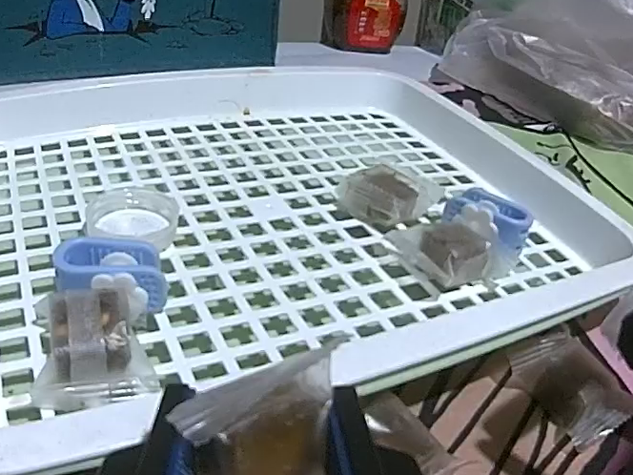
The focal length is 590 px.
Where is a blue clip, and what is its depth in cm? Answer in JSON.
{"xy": [79, 257], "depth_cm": 20.7}
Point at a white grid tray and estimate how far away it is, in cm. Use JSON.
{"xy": [270, 270], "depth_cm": 23.8}
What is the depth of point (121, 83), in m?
0.333
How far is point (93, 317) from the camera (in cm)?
17.8
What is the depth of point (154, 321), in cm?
20.7
